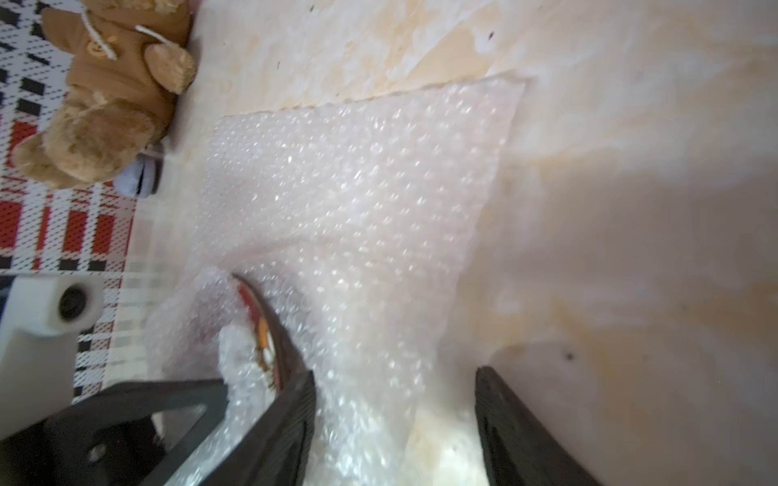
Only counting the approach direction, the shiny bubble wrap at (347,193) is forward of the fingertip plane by 85 mm.
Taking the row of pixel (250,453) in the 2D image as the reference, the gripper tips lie above it.
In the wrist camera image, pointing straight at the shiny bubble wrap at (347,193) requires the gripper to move up.
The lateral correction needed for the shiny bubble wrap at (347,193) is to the left.
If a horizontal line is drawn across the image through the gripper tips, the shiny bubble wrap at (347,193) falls above it.
